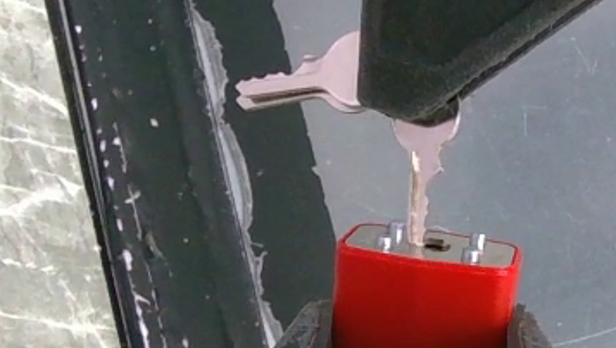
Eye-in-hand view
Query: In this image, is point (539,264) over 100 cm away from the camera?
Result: no
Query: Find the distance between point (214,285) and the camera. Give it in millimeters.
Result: 410 mm
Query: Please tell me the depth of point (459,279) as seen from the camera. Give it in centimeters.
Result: 12.6 cm
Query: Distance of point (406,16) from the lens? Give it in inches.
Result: 5.0 in
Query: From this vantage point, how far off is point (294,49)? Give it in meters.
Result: 0.471 m
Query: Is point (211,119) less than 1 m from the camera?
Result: yes
